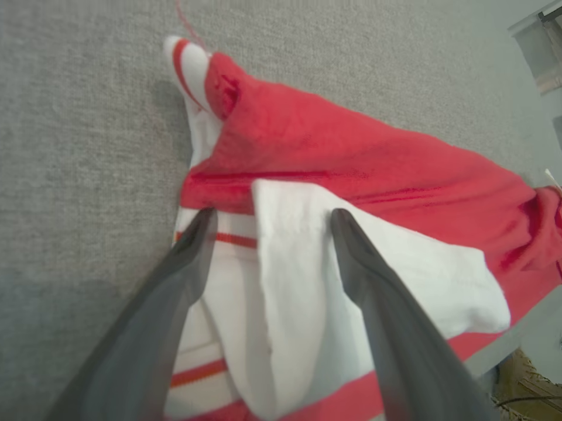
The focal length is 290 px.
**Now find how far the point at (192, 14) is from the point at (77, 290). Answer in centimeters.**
It comes to 10.6 cm.

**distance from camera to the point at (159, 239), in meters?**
0.089 m, roughly.

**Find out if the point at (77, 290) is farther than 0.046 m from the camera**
yes

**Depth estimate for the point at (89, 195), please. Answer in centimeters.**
Looks like 7.9 cm.

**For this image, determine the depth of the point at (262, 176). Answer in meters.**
Approximately 0.103 m.

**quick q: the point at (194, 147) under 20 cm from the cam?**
yes

